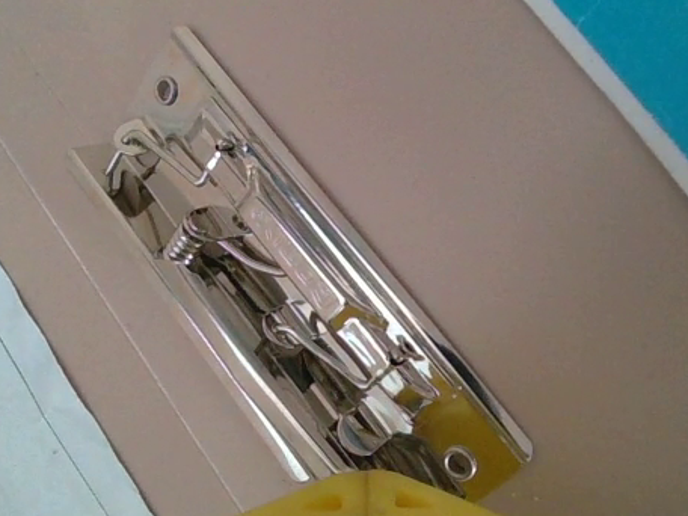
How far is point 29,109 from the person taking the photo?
0.451 feet

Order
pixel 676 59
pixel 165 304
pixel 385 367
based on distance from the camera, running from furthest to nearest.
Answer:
1. pixel 165 304
2. pixel 385 367
3. pixel 676 59

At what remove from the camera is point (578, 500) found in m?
0.09

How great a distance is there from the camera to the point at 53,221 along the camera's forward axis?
136mm

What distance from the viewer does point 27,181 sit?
0.14 m

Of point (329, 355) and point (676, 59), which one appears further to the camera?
point (329, 355)

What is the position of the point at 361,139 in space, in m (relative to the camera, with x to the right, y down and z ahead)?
(0.003, -0.020, 0.100)

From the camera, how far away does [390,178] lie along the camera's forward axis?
0.322 ft

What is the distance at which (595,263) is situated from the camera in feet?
0.28

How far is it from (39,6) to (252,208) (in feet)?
0.24

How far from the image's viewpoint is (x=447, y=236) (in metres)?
0.09

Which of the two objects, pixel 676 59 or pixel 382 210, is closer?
pixel 676 59

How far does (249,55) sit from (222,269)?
0.131ft

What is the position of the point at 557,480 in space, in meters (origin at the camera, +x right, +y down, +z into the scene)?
(0.033, 0.034, 0.087)

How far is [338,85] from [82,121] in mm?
62

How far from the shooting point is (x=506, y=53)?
8.8 centimetres

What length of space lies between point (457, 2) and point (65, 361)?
4.44 inches

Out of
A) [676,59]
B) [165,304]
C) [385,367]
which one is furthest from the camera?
[165,304]

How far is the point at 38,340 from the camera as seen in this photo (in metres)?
0.14

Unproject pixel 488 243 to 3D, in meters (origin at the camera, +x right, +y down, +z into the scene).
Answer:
(0.022, -0.002, 0.091)

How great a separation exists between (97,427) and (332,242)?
2.91 inches

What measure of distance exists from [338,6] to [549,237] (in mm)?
52

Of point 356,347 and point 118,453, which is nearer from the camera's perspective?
point 356,347
